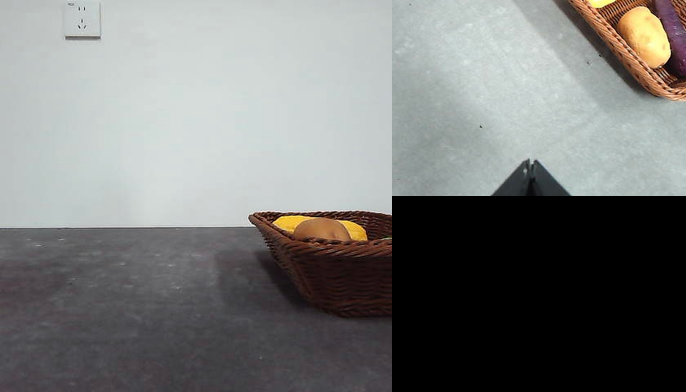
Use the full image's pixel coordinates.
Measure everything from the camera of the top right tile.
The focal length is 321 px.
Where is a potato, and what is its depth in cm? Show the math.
Position in the image: (643, 37)
Edge pixels: (627, 12), (667, 59)
Span in the image = √((667 − 627)² + (59 − 12)²) = 62 px
True span ≈ 9.0 cm
Depth = focal length × true span / span in the image = 321 × 9.0 / 62 = 46.6 cm
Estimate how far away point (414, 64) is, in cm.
46.5
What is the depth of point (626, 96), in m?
0.469
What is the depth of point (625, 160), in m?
0.427
